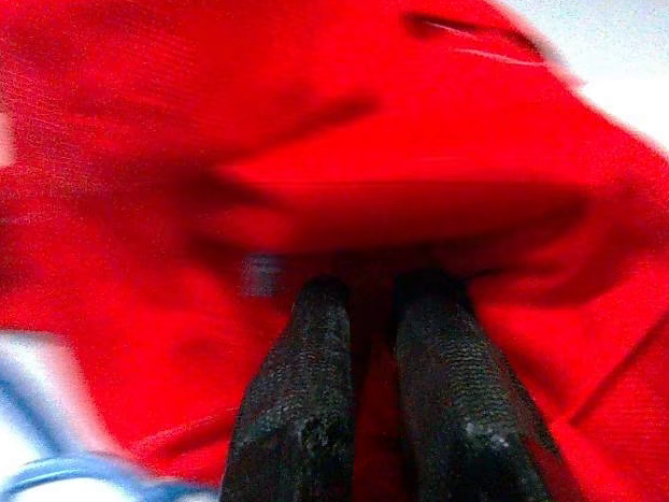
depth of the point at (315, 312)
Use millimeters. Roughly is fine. 75
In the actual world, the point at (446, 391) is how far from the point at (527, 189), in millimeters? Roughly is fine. 38
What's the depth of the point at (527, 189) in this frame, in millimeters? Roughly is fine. 74
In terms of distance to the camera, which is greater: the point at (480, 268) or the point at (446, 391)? point at (480, 268)
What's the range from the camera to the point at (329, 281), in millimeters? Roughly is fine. 79
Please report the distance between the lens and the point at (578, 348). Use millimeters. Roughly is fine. 81
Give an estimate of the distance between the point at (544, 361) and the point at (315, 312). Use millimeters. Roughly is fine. 46
